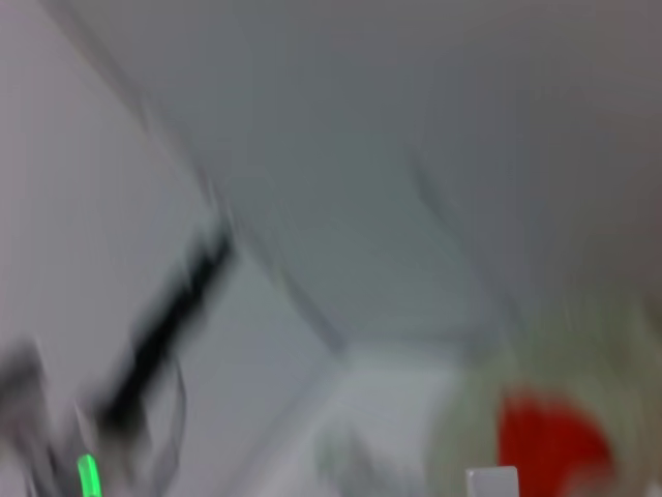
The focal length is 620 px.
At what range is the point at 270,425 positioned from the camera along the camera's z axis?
3.056 feet

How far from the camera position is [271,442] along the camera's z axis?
0.928 m

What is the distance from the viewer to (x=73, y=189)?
2.738 ft

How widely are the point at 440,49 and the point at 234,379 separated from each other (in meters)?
0.599

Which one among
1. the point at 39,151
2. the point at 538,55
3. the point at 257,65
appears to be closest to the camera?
the point at 538,55

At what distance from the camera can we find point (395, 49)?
504 mm

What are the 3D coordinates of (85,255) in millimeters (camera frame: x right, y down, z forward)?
(-333, 7, 831)

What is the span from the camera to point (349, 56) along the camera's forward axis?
54.0 centimetres

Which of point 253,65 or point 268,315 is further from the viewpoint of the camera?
point 268,315

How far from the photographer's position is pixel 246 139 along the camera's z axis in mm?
728

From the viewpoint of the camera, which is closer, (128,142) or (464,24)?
(464,24)

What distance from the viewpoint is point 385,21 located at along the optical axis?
0.492 m

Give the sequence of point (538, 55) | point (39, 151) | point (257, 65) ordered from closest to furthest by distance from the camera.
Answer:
point (538, 55) < point (257, 65) < point (39, 151)

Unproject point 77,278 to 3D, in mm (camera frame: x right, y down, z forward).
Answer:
(-340, 36, 823)

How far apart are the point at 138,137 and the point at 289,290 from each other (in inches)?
11.91

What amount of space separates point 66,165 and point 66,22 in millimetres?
179

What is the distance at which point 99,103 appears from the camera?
0.861m

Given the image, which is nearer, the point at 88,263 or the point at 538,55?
the point at 538,55

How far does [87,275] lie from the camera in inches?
32.65

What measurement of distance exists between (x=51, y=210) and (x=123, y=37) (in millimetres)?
243

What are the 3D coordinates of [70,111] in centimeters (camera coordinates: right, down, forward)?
(-35.6, -18.5, 84.3)

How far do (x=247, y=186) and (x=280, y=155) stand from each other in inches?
4.23

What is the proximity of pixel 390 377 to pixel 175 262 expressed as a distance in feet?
1.150
